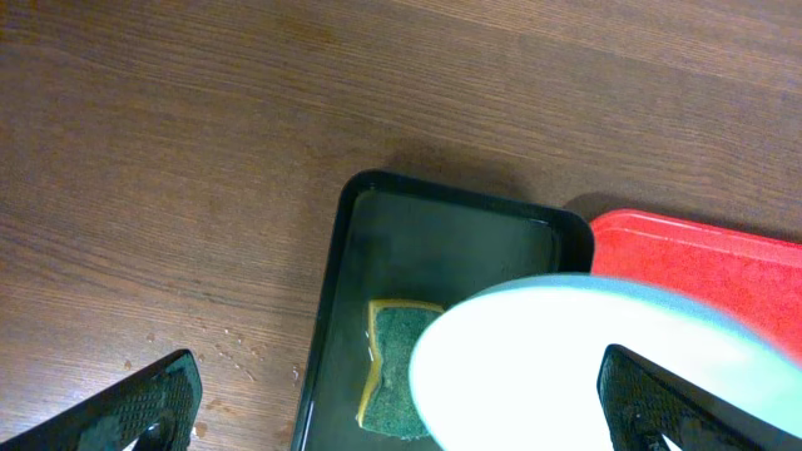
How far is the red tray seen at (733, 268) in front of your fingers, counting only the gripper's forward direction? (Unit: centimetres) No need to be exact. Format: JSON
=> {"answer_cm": 23}
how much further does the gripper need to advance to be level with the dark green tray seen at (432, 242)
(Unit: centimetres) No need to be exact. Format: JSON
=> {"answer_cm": 22}
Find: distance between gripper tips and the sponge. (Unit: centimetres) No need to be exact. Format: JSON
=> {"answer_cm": 20}
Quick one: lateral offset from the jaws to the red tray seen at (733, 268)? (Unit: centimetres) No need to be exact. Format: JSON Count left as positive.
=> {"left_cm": -29}
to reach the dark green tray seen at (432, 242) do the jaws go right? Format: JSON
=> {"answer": true}
